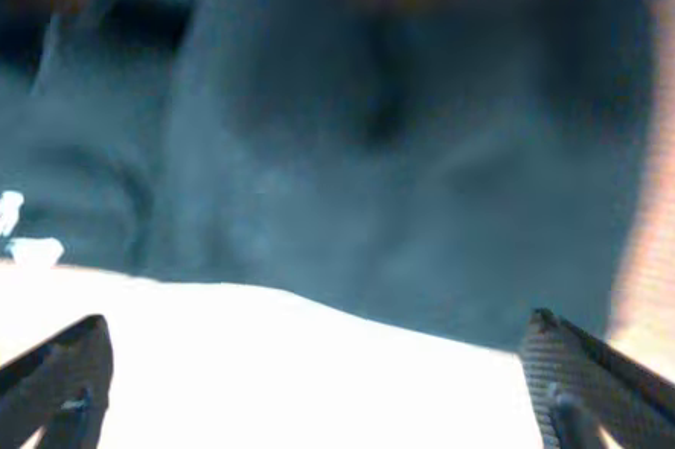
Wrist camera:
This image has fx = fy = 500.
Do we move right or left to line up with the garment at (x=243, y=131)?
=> left
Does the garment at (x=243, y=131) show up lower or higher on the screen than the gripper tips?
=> higher
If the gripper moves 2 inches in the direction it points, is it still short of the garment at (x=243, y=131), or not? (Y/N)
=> Y
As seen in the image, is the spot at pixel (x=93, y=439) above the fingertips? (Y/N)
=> N
